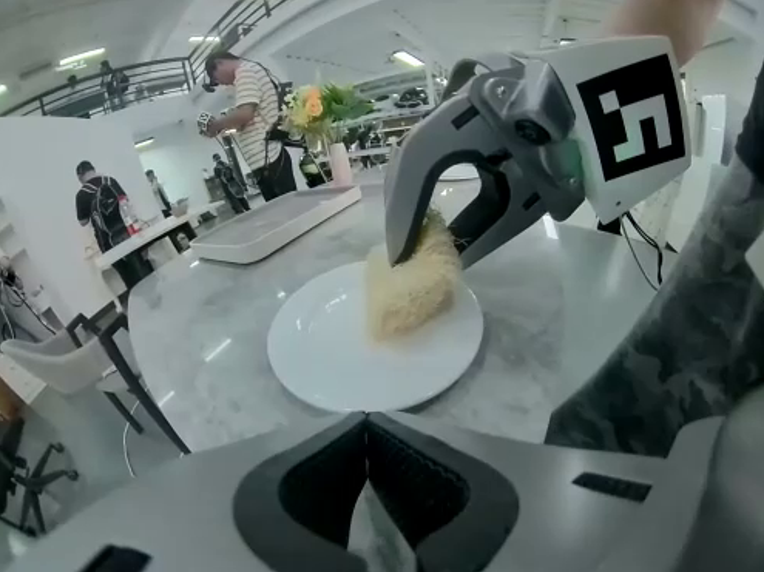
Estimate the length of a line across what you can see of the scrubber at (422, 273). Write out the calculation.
True size ≈ 7.3 cm
Endpoints: (365, 314), (456, 250)
Size in pixels = √((456 - 365)² + (314 - 250)²) = 111 px
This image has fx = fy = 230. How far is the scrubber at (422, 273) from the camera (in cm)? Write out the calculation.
Distance from the camera = focal length · true size / size in pixels = 230 · 7.3 / 111 = 15.1 cm
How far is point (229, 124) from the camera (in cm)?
102.8
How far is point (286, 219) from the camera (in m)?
0.445
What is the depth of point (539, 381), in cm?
11.3
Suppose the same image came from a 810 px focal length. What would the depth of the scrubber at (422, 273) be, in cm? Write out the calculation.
Distance from the camera = focal length · true size / size in pixels = 810 · 7.3 / 111 = 53.3 cm
